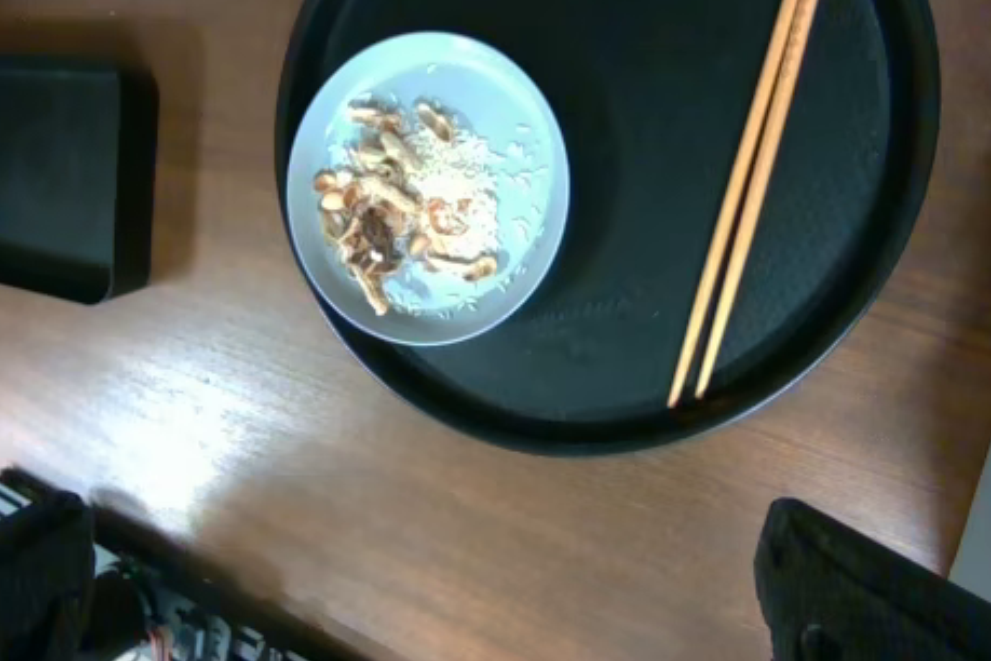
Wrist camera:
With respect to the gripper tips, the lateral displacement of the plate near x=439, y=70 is 0.8 cm to the right.
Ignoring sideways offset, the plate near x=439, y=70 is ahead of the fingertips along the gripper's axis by 36.9 cm.
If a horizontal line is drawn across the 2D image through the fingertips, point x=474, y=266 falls above it.
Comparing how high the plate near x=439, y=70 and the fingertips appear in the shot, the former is higher.
